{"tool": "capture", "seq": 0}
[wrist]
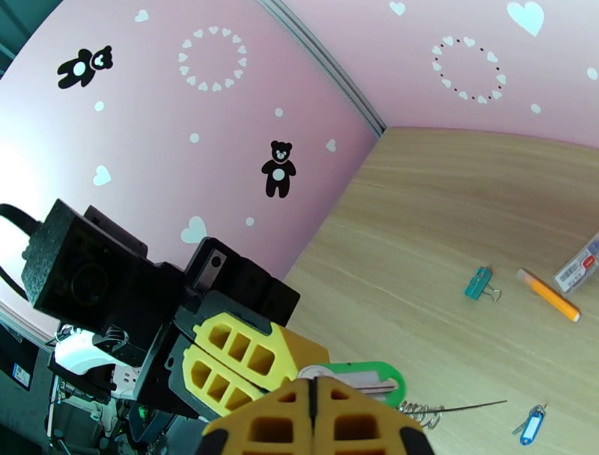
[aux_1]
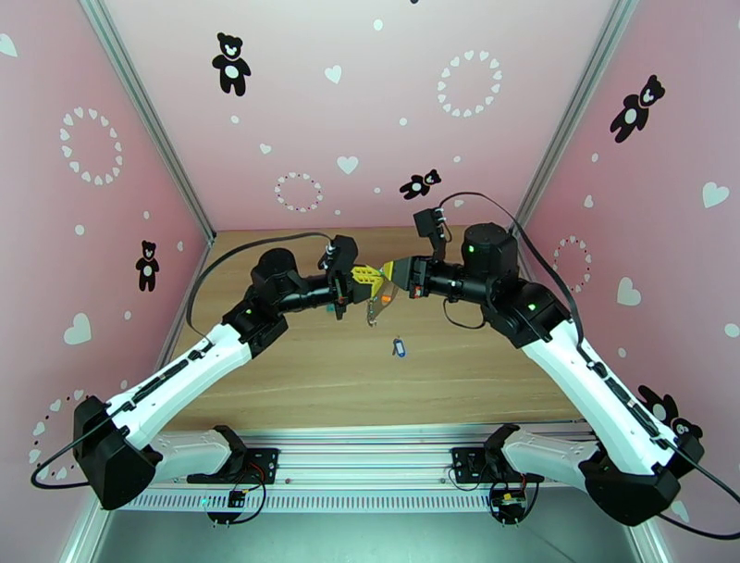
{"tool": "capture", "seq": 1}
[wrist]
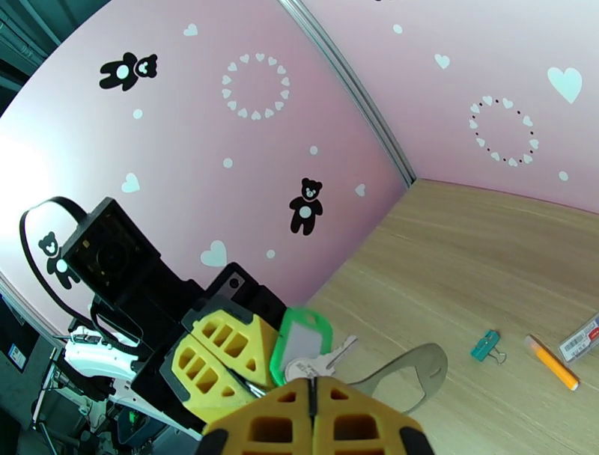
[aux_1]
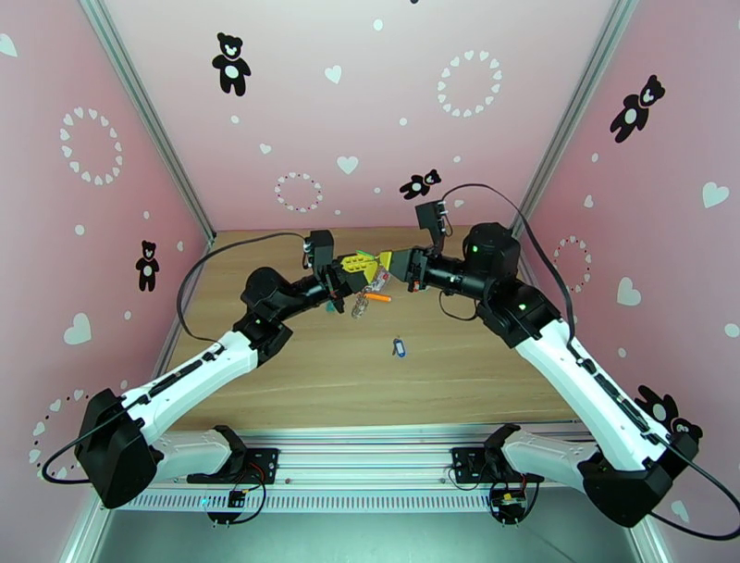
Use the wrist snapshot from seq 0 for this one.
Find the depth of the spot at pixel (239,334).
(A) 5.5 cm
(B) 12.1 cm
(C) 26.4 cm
(B) 12.1 cm
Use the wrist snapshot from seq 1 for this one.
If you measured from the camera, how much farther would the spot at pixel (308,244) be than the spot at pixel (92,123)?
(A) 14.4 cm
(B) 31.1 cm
(B) 31.1 cm
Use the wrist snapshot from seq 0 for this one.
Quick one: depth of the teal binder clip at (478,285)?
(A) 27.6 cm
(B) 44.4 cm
(B) 44.4 cm
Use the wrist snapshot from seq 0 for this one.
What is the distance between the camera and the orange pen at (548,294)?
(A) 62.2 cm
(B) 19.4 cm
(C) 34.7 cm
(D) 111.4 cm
(C) 34.7 cm
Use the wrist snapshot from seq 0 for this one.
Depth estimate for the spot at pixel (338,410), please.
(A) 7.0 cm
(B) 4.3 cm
(A) 7.0 cm
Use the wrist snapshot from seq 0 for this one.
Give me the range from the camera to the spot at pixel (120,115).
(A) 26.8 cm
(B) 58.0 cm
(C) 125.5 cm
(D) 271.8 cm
(B) 58.0 cm
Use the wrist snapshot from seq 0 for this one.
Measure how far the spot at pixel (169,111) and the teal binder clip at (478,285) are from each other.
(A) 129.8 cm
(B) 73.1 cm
(B) 73.1 cm
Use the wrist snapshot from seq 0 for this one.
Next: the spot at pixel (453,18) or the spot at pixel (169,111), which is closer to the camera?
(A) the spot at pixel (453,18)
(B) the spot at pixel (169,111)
(A) the spot at pixel (453,18)
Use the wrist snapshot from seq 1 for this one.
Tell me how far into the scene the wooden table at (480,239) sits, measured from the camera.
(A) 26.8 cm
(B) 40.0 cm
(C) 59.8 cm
(C) 59.8 cm
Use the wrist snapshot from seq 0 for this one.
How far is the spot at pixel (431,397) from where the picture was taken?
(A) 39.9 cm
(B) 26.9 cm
(A) 39.9 cm
